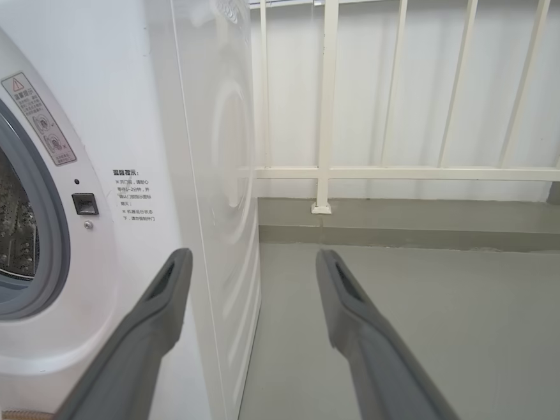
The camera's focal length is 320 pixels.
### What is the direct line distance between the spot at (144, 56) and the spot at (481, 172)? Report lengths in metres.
1.218

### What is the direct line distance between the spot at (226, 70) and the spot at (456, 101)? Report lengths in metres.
0.905

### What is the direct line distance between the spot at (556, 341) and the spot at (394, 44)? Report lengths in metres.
0.958

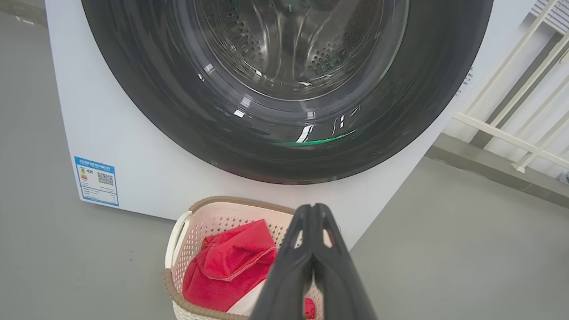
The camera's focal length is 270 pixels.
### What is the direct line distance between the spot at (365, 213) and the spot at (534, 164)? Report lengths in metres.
1.525

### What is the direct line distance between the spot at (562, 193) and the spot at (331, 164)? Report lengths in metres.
1.719

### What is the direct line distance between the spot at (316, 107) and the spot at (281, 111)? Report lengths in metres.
0.058

